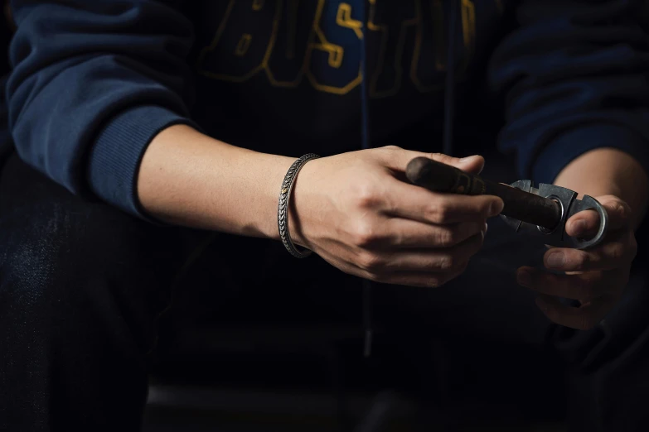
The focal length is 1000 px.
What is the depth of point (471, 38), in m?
0.902
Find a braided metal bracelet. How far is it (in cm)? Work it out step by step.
Pixel: (286, 203)
Edges: (287, 250), (295, 160)
Size in pixels = sqrt((295 - 287)^2 + (250 - 160)^2) = 90 px
Actual size: about 6.1 cm
Distance from the camera = focal length * actual size / size in pixels = 1000 * 6.1 / 90 = 67.8 cm
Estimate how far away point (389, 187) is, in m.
0.631
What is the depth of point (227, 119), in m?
0.897
